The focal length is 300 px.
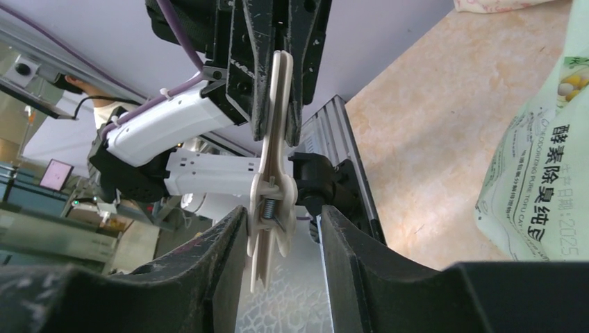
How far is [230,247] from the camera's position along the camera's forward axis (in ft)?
0.312

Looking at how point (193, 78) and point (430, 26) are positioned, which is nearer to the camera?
point (193, 78)

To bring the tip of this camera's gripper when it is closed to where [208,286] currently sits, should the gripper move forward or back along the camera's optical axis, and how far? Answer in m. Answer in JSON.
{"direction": "back", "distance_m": 0.077}

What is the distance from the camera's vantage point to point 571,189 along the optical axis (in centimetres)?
17.0

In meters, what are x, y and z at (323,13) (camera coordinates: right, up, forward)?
(0.019, 0.104, 0.200)

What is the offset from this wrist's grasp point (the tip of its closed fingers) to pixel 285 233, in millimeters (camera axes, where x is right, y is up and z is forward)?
(-1, -14, 12)

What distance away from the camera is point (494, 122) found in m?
0.419

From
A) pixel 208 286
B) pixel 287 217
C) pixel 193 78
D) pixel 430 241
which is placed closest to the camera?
pixel 208 286

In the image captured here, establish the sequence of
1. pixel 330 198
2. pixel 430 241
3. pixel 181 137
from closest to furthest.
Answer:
pixel 181 137, pixel 430 241, pixel 330 198

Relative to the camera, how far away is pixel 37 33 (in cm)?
58.8

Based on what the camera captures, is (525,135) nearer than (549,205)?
No

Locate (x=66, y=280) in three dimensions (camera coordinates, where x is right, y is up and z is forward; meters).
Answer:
(-0.025, -0.012, 0.033)

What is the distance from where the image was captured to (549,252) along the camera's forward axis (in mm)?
171

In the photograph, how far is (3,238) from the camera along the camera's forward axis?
3.888m

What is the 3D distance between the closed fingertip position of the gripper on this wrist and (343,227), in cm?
4.6

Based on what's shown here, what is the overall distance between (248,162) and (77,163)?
3.624 m

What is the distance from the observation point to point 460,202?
0.413m

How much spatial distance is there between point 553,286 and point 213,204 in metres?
0.671

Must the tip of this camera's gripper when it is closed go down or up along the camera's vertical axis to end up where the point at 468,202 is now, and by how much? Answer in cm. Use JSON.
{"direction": "down", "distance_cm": 2.5}

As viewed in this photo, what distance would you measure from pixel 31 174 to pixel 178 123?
177.99 inches

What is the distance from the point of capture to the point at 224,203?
68.3 cm

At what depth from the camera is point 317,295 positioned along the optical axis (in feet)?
1.766

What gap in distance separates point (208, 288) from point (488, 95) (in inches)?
19.72

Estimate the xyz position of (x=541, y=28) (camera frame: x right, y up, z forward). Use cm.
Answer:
(34.8, 19.8, 41.9)

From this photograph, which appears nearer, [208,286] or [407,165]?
[208,286]

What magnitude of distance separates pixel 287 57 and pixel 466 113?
0.421 metres

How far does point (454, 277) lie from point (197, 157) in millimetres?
469
